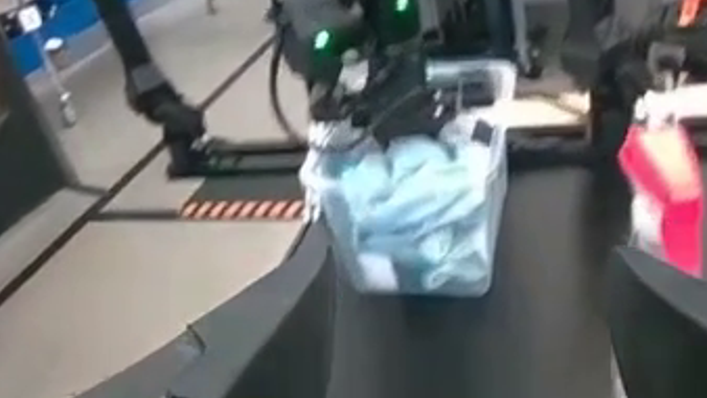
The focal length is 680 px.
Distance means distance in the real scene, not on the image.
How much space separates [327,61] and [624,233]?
1.190 feet

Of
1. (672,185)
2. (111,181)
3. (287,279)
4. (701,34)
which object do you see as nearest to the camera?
(287,279)

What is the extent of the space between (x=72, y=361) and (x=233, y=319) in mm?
2211

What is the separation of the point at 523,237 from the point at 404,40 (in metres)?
0.265

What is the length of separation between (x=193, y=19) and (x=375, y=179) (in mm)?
4430

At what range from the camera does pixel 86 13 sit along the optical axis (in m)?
4.144

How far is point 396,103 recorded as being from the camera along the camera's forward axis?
585mm

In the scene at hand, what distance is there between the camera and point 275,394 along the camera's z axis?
0.073 m

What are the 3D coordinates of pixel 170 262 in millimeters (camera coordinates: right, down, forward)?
(-622, 215, 2404)

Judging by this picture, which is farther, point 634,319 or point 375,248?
point 375,248

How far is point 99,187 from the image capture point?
301.7cm

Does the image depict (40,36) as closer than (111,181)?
No

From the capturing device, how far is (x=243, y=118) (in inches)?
126.20

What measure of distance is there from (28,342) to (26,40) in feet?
6.751

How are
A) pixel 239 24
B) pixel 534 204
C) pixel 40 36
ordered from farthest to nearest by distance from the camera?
pixel 239 24 → pixel 40 36 → pixel 534 204

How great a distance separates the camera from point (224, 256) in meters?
2.371

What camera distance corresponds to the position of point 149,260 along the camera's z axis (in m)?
2.447

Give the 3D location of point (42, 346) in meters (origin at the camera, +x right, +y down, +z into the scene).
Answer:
(-0.941, 0.446, 2.172)

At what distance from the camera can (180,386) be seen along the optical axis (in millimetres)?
64

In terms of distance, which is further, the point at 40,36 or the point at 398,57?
the point at 40,36

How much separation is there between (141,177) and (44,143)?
413 millimetres

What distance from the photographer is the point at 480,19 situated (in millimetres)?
2887

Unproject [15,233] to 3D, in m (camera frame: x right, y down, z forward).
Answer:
(-1.325, 0.131, 2.793)
